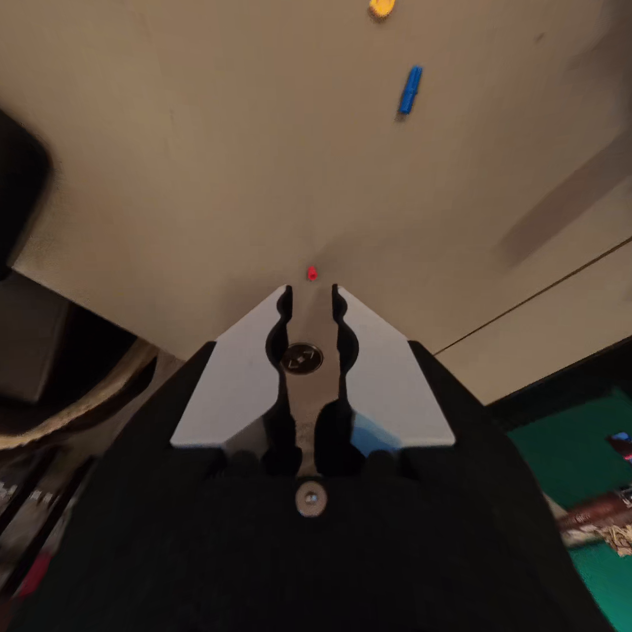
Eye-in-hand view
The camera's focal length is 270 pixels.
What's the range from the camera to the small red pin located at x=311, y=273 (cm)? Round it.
16 centimetres.
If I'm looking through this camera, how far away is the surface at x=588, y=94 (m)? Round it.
0.12 metres.
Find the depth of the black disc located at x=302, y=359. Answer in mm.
212 millimetres.
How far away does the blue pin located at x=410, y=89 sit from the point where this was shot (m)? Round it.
0.11 metres.
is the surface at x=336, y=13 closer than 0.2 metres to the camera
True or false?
True.
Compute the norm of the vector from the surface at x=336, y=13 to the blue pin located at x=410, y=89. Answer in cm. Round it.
4 centimetres.
